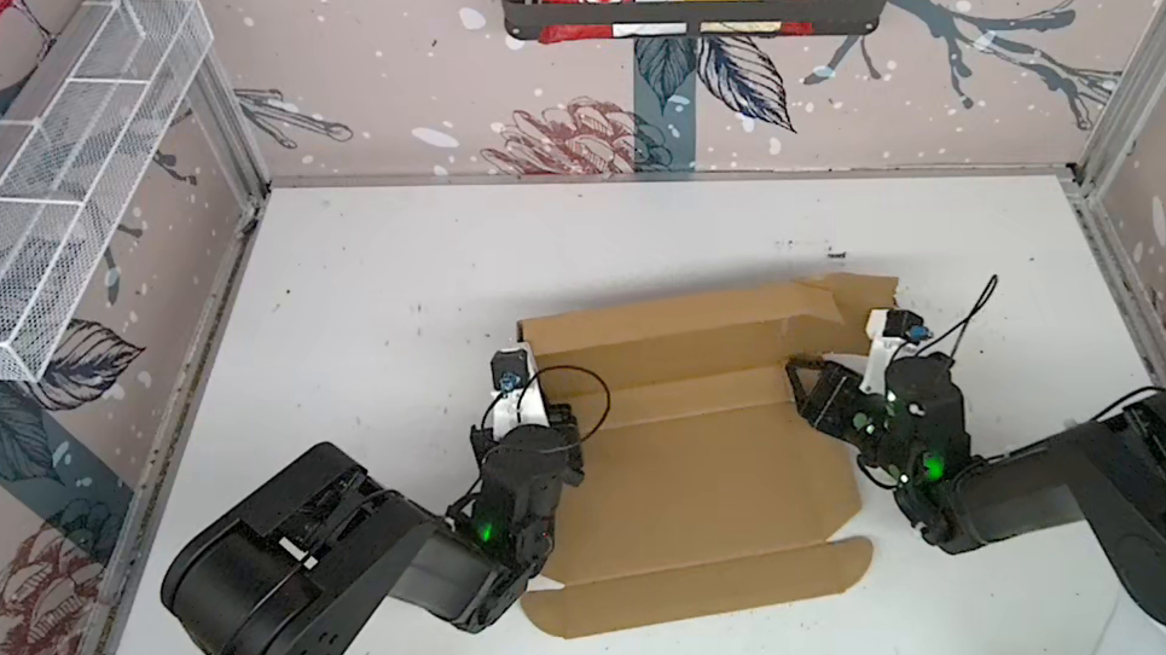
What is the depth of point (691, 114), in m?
1.209
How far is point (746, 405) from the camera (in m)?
0.964
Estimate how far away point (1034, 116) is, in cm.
121.2
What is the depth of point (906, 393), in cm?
76.1
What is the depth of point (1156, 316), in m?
1.137
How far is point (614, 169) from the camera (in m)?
1.273
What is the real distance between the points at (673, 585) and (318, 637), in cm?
47.9
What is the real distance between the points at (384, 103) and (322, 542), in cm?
74.7
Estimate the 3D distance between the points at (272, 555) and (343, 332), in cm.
60.1
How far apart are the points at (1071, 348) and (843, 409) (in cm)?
36.3
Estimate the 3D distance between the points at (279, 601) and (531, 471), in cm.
26.4
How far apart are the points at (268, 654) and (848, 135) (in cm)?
99.1
